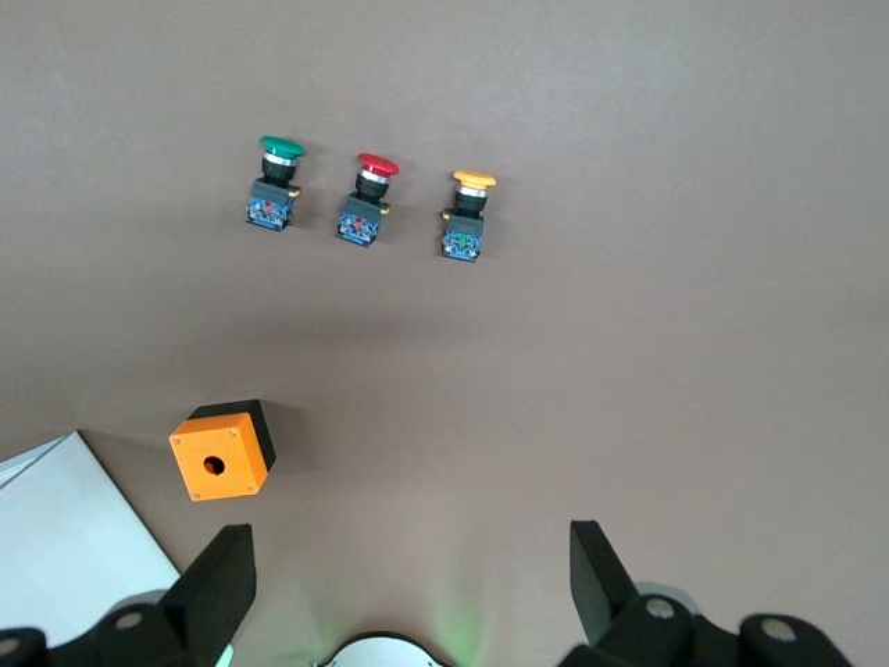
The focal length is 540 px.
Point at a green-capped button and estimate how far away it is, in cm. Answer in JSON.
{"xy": [279, 146], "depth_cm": 46.1}
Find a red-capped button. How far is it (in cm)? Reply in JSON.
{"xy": [378, 166], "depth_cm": 46.6}
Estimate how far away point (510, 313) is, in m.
0.540
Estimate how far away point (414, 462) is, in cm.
59.8
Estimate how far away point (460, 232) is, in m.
0.486
